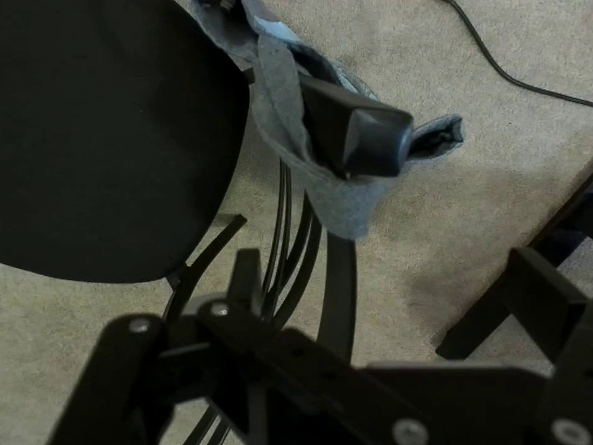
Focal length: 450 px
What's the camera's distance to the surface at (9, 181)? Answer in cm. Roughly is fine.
62 cm
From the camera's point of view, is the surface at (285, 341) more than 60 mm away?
Yep
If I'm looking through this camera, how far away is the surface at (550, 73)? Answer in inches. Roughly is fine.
38 in
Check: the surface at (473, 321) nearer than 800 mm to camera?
Nope
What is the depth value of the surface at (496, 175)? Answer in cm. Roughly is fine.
106 cm
